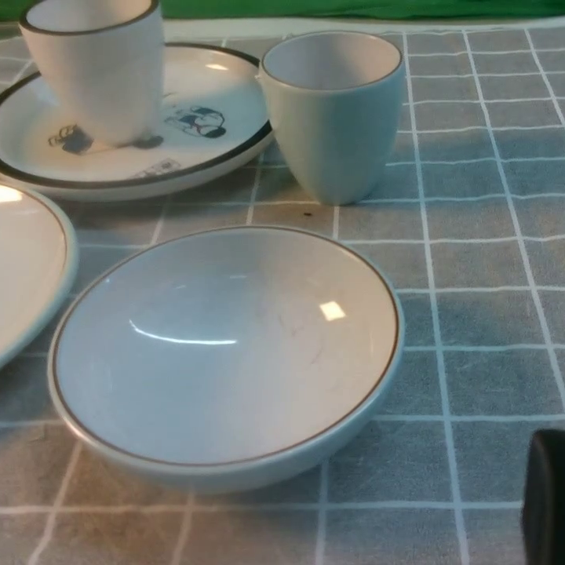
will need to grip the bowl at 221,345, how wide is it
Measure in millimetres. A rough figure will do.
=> 124 mm
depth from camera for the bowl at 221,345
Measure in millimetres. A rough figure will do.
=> 306 mm
